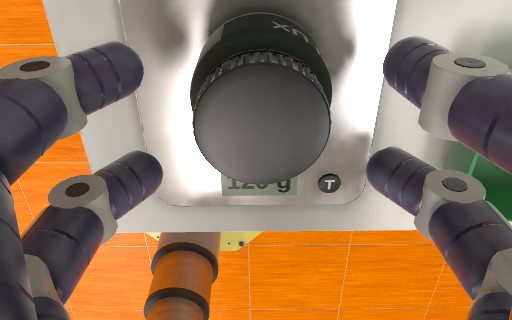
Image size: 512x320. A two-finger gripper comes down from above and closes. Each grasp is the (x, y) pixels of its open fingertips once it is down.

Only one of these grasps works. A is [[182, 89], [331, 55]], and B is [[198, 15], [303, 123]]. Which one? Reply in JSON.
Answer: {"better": "A", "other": "finger_hits_object"}

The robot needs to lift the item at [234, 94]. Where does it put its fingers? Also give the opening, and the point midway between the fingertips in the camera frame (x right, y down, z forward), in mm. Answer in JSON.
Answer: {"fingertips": [[182, 99], [343, 92]], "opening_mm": 90, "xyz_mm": [4, -36, 222]}

